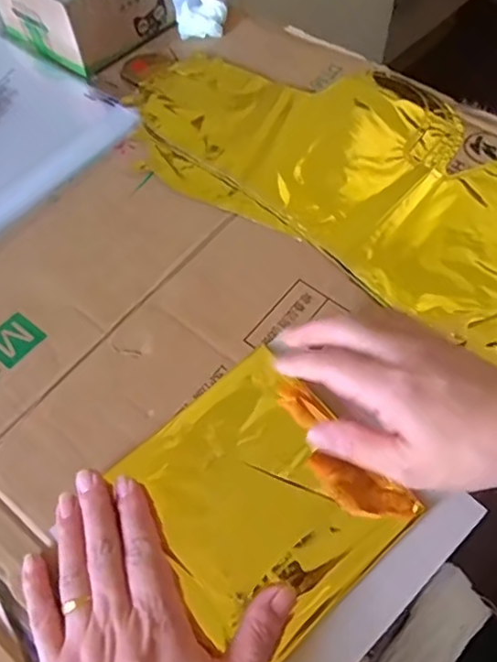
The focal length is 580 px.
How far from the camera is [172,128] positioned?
1.658 ft

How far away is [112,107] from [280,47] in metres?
0.185

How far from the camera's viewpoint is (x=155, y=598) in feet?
0.961

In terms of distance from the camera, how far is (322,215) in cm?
44.8

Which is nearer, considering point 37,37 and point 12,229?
point 12,229

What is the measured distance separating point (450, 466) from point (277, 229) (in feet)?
0.736

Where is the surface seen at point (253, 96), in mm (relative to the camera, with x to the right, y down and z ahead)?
(4, -210, 520)

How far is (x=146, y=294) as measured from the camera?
0.418m

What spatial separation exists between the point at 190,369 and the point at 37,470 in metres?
0.113

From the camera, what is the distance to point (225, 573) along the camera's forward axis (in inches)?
12.76

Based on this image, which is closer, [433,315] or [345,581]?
[345,581]

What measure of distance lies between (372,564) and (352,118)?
0.344m

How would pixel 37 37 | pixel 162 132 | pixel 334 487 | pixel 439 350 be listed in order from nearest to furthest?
1. pixel 439 350
2. pixel 334 487
3. pixel 162 132
4. pixel 37 37

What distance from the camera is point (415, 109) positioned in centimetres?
52.1

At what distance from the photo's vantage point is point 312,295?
41.8cm

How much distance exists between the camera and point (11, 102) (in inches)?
21.13

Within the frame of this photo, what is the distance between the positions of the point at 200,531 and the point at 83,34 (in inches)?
17.42

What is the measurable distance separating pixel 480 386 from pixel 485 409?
0.041 ft

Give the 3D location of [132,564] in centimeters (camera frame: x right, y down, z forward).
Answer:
(-6.1, 12.2, 30.6)

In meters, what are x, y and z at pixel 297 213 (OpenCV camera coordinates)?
(0.037, -0.091, 0.450)

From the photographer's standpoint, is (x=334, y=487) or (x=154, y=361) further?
(x=154, y=361)

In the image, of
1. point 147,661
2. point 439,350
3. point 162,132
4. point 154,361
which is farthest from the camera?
point 162,132

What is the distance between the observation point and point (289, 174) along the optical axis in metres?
0.465
